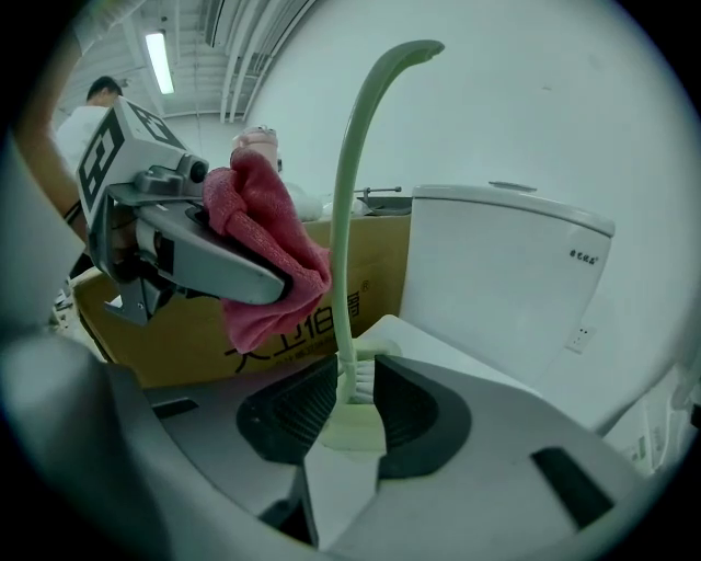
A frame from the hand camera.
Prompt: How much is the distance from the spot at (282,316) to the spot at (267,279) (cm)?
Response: It's about 4.3 centimeters.

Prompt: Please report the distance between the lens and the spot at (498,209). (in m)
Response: Depth: 0.196 meters.

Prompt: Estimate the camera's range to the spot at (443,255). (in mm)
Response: The spot at (443,255) sits about 296 millimeters away.

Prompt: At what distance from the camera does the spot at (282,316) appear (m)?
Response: It's about 0.121 meters away.

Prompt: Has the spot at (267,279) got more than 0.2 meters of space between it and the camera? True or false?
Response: False.

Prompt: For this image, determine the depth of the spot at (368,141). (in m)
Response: It's 0.590 meters away.

